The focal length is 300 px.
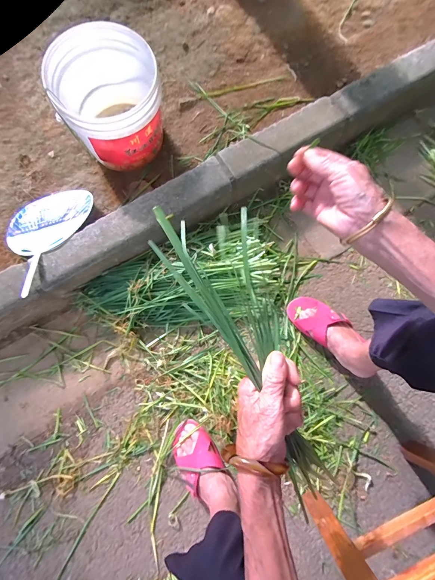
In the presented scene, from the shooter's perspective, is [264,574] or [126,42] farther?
[126,42]

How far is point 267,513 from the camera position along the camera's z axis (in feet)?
0.828

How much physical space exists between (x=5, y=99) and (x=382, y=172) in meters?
1.152

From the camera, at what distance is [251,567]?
0.790ft

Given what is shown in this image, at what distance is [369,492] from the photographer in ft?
2.139

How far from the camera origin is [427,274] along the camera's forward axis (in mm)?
278

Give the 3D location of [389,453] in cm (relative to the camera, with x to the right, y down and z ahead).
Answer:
(38.6, 36.7, 67.1)

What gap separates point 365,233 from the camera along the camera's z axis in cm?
29.3

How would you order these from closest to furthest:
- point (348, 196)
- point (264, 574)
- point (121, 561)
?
point (264, 574) → point (348, 196) → point (121, 561)

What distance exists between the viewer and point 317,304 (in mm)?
745

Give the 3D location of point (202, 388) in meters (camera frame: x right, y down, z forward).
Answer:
(-0.035, 0.231, 0.702)

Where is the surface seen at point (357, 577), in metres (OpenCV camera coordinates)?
(0.191, 0.393, 0.410)

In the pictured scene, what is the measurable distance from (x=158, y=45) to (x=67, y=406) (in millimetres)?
1066

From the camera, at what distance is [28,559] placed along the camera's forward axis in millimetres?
644

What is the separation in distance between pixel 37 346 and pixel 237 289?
1.722 feet

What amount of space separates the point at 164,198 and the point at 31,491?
0.725 m

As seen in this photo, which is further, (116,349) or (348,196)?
(116,349)

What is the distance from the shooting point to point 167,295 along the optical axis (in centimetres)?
72.7

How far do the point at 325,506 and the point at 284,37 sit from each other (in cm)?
125.9

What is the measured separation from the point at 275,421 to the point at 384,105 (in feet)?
2.973

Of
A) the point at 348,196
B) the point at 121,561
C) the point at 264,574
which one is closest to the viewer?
the point at 264,574

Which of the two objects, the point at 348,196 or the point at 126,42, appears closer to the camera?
the point at 348,196

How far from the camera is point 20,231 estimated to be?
749mm
